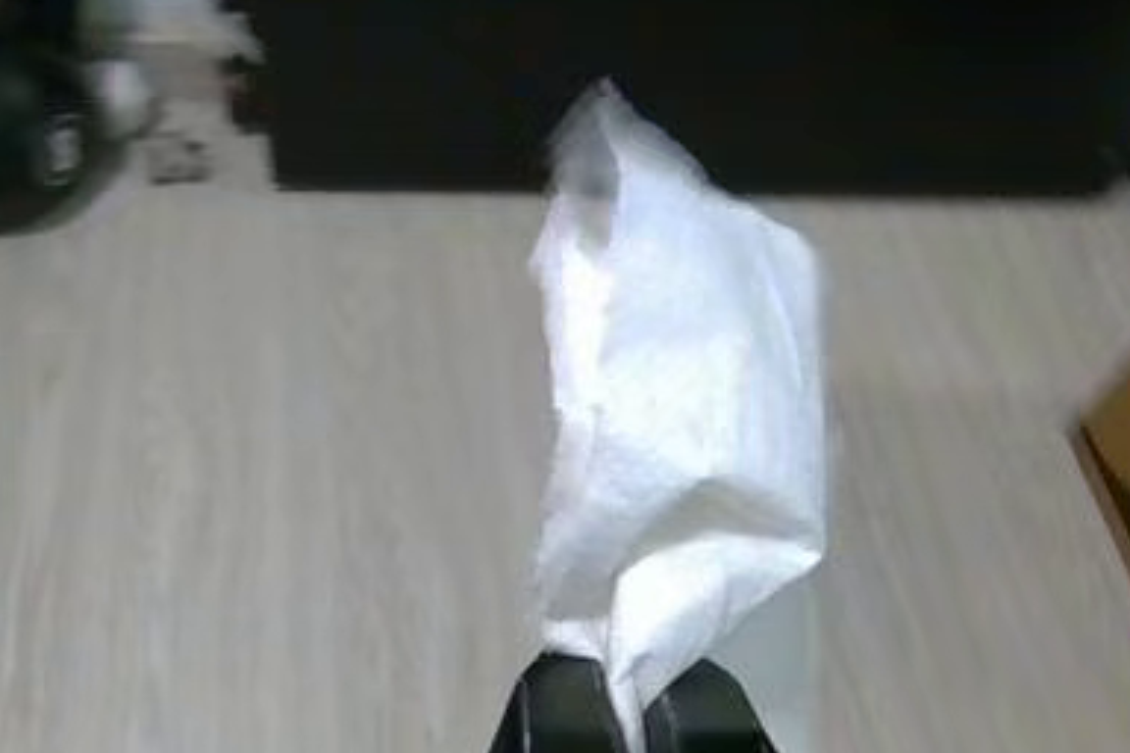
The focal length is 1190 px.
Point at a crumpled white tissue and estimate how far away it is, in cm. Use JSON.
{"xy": [684, 445], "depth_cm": 9.5}
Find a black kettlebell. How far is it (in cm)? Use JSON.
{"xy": [1, 63], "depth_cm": 92.0}
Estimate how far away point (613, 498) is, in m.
0.095
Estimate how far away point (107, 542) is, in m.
0.822
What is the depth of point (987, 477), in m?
0.917
